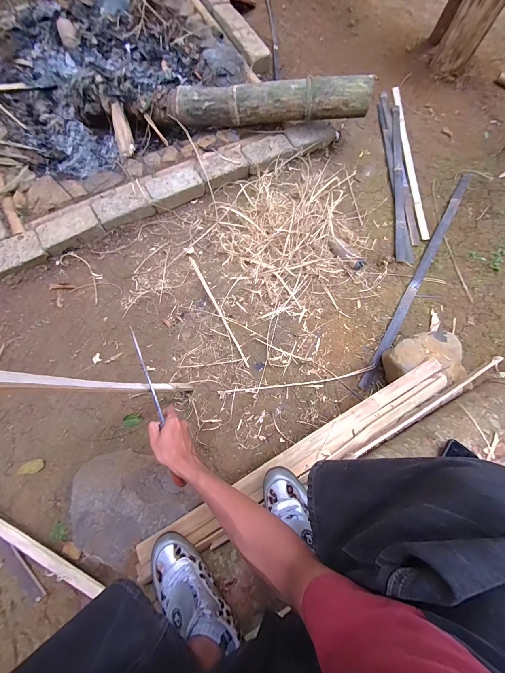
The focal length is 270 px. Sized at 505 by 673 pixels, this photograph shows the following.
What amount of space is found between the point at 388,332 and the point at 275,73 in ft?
4.472

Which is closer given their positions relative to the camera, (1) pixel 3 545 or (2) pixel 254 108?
(1) pixel 3 545

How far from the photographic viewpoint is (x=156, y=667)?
0.360 meters

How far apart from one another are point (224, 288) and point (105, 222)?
50.6 cm

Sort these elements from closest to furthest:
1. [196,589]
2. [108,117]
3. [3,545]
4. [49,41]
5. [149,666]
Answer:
[149,666], [196,589], [3,545], [108,117], [49,41]

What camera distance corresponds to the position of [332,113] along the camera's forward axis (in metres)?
1.061

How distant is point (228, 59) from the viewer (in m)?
1.281

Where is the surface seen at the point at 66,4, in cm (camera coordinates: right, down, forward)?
(-89.2, -159.4, 131.0)

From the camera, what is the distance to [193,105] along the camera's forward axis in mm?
1073

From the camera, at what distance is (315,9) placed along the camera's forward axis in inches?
59.28

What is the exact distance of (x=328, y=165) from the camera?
119.9 centimetres

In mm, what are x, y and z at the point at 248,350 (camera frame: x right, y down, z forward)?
(-15, 50, 957)

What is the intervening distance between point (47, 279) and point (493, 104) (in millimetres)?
2162

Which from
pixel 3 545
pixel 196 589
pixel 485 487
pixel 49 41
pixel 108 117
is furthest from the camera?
pixel 49 41

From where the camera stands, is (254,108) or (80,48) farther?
(80,48)

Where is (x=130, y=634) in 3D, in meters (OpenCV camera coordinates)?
(-0.166, 0.405, 0.371)

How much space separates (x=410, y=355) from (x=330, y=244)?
1.681 feet

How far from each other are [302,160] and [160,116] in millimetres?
611

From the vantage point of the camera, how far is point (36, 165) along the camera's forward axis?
3.632ft

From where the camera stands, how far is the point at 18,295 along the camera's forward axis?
0.960 meters

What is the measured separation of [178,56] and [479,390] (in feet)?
6.144

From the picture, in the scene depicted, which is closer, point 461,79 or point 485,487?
point 485,487

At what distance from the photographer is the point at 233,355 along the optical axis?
94.8 cm
